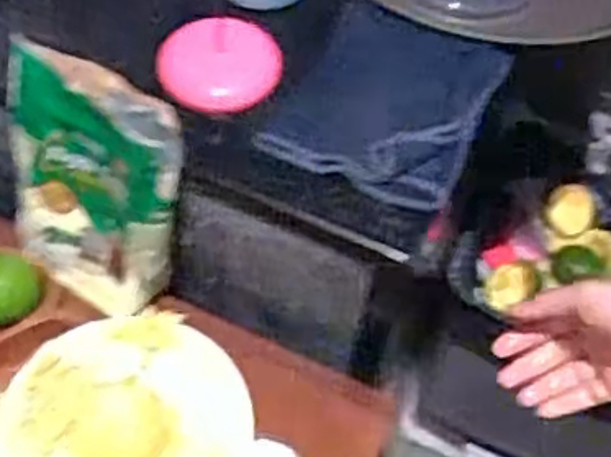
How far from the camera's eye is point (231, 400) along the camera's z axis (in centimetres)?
56.1

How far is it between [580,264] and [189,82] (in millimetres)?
629

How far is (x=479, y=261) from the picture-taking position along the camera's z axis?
112.2 centimetres

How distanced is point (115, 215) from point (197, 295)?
11.4cm

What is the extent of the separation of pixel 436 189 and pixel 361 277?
80 millimetres

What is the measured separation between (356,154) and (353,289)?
9.7 centimetres

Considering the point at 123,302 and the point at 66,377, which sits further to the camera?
the point at 123,302

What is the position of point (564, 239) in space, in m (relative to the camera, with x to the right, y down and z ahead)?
(0.302, 0.012, 1.133)

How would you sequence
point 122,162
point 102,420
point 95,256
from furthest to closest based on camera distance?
point 95,256
point 122,162
point 102,420

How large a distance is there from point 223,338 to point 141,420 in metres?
0.173

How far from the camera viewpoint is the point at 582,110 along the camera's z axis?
1111mm

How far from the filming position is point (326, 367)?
71.8 centimetres

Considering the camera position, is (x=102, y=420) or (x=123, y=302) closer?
(x=102, y=420)

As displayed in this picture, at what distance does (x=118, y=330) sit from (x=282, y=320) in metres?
0.194

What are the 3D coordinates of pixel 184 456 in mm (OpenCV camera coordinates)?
(-70, 130, 556)

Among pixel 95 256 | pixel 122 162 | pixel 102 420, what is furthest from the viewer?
pixel 95 256

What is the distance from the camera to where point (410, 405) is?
1292mm

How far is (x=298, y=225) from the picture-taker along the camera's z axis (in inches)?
25.20

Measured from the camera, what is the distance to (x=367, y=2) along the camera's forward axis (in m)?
0.693

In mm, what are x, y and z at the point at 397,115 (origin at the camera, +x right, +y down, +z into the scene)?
(63, -78, 661)

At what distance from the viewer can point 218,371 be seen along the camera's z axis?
0.572m

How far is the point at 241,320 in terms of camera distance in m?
0.771
